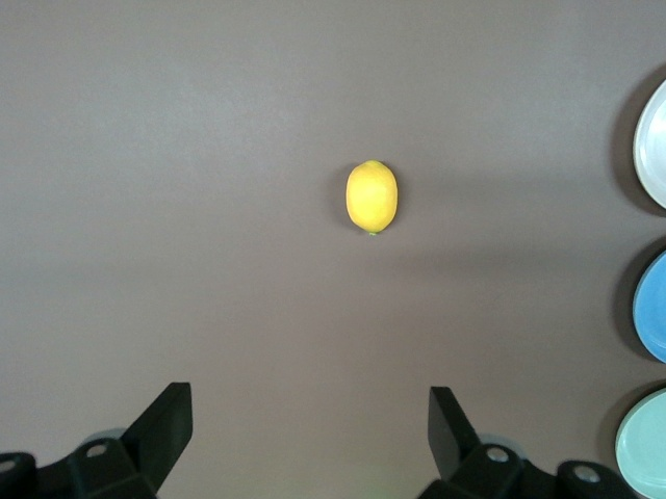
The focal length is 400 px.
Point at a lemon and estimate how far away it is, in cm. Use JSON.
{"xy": [370, 182], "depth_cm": 46.6}
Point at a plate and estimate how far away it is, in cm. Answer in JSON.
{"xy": [641, 436], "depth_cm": 58.7}
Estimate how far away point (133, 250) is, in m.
0.55
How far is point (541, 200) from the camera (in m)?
0.52
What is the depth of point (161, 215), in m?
0.54
